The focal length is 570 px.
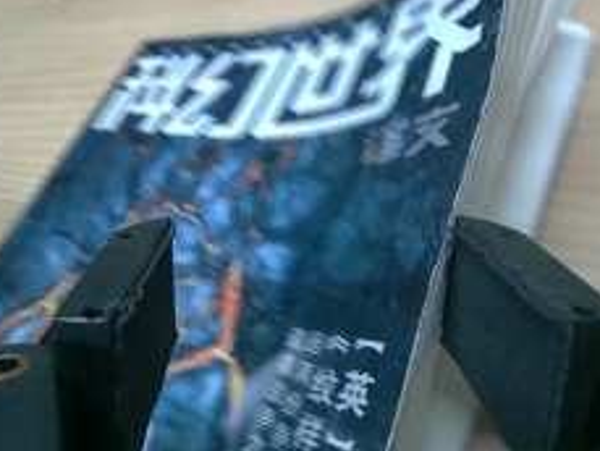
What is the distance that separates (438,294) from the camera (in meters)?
0.095

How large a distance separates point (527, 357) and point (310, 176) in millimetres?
93

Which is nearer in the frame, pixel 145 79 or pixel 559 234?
pixel 559 234

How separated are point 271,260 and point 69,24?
10.22 inches

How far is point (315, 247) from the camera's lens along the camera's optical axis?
0.143 meters

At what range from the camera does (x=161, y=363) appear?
0.088 meters

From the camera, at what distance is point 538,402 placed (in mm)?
74

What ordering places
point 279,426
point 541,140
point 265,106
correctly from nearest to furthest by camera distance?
point 279,426, point 541,140, point 265,106

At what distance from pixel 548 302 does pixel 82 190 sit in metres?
0.180

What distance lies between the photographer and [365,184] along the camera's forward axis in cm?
13.4

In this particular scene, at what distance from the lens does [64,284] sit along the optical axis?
0.183 m

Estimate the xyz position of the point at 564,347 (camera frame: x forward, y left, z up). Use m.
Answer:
(0.069, -0.031, -0.014)

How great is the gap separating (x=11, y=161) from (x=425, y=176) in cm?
22.8

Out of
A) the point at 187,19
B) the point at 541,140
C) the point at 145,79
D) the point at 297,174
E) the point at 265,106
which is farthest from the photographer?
the point at 187,19

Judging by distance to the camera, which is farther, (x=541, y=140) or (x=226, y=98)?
(x=226, y=98)

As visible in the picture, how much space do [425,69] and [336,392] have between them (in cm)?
8.0

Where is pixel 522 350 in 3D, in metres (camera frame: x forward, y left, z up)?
(0.077, -0.029, -0.016)

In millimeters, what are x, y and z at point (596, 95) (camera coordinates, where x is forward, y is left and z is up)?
(149, -75, 33)

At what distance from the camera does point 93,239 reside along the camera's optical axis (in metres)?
0.190

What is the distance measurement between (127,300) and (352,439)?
0.055 m

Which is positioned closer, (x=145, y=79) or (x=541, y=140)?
(x=541, y=140)

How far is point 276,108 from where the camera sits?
7.26 inches

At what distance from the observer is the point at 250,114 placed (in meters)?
0.189
